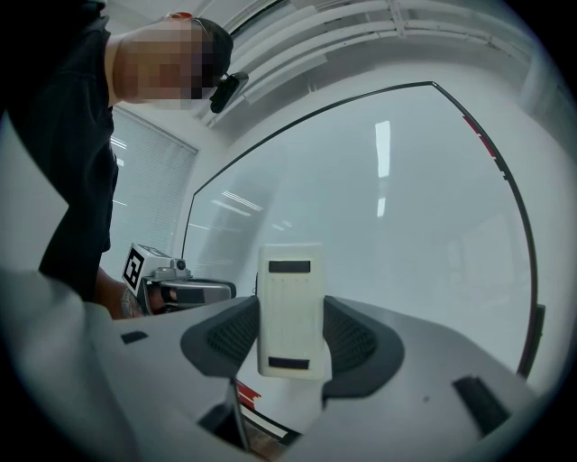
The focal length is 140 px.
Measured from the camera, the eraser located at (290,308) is 0.10 m away.
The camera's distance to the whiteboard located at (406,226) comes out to 0.17 m.
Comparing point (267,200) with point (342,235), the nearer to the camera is point (342,235).
